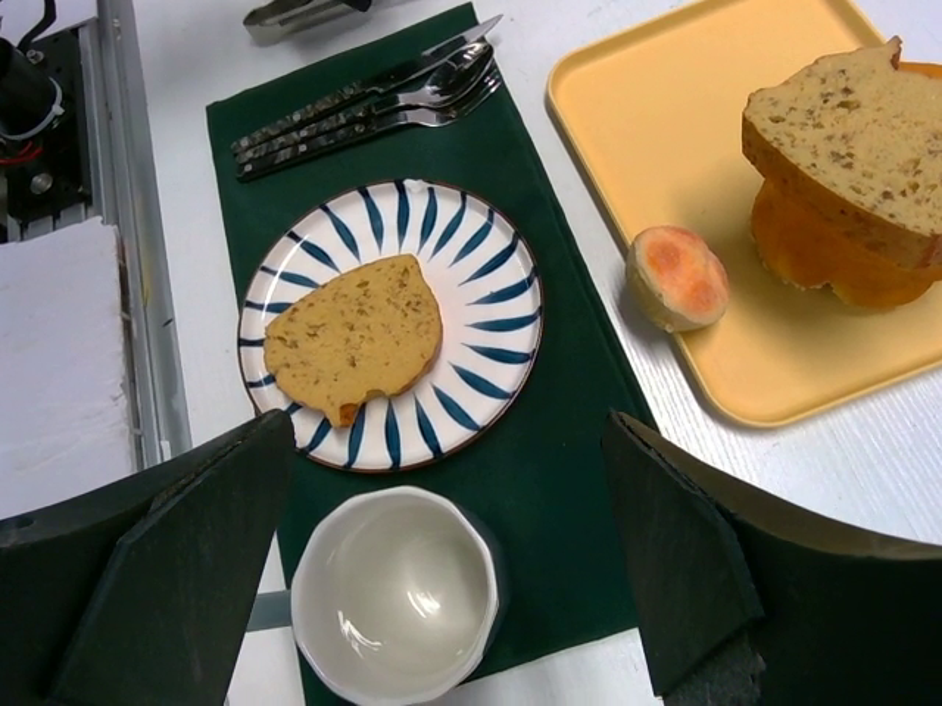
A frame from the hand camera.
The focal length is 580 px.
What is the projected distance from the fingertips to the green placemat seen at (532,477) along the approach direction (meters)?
0.077 m
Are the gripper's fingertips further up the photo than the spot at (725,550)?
yes
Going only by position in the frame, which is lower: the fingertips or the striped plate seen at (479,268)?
the fingertips
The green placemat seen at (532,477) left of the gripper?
no
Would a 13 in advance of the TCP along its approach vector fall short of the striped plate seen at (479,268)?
no
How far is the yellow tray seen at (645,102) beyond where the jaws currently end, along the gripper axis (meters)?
0.329 m
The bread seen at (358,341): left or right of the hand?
left
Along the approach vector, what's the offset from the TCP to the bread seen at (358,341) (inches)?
5.9 in
